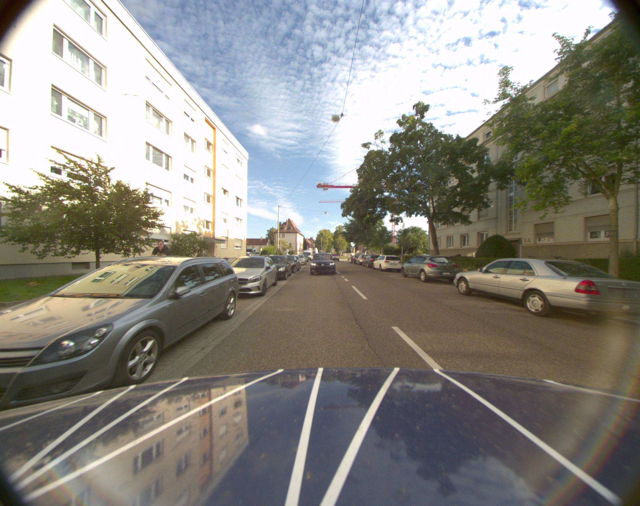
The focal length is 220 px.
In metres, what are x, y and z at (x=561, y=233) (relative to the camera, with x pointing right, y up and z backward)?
(18.26, 1.70, -17.11)

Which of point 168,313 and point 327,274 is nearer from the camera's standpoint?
point 168,313

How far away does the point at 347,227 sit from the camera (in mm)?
47048

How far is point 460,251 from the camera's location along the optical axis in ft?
96.5

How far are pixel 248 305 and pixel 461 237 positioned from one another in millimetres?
30201

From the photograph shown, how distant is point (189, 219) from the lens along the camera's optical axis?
64.6 feet

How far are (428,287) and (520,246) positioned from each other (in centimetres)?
1547

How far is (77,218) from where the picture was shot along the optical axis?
23.4 feet

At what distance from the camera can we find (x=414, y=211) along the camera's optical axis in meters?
15.6

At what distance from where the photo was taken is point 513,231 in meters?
22.0

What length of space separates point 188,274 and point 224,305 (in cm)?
124

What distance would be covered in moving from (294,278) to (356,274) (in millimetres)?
5438

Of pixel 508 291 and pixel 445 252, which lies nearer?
pixel 508 291

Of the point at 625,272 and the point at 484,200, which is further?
the point at 484,200

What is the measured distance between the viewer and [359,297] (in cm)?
888

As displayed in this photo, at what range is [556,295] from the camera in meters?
5.04

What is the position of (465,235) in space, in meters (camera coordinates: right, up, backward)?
(18.21, 2.50, -28.32)

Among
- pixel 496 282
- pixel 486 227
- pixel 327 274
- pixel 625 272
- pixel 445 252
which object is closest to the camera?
pixel 496 282

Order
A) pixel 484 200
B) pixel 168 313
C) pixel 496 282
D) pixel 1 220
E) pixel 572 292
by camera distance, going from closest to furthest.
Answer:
pixel 168 313 < pixel 572 292 < pixel 496 282 < pixel 1 220 < pixel 484 200

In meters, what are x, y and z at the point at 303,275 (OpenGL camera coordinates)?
(-1.38, -1.54, -17.24)

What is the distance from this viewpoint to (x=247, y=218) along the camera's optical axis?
32.6 m

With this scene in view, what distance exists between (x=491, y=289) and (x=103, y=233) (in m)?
13.2

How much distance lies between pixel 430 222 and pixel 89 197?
866 inches
